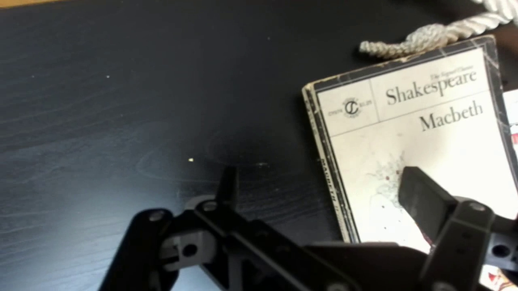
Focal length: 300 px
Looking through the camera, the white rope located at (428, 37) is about 17.9 cm away.
